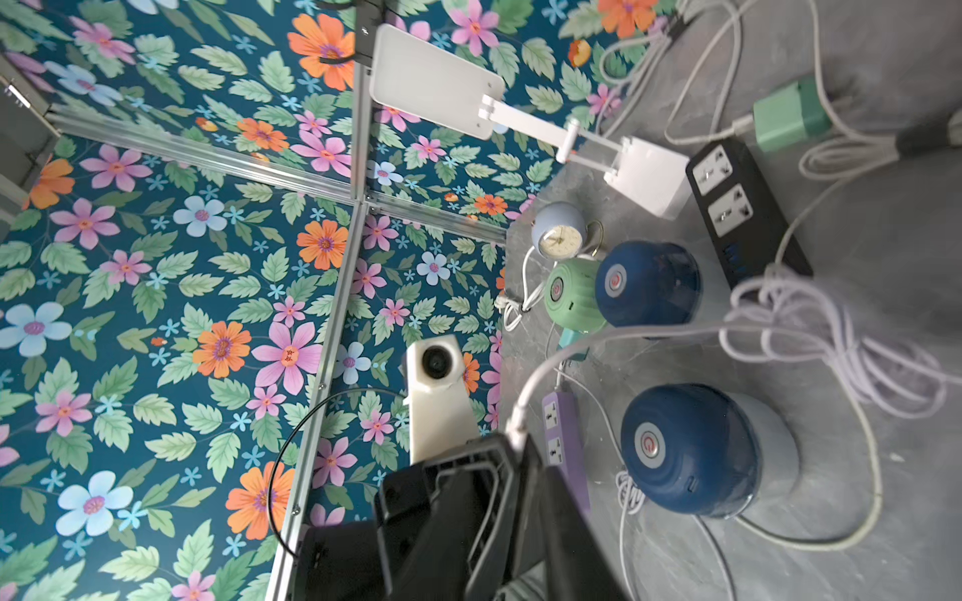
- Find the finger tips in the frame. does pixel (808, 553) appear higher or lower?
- lower
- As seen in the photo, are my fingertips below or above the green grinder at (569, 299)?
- below
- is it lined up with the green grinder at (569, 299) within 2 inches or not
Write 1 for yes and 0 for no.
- 0
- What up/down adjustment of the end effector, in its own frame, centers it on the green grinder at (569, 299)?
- down by 3.6 inches
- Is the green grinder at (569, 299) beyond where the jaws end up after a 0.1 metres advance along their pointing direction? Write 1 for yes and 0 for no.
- 1
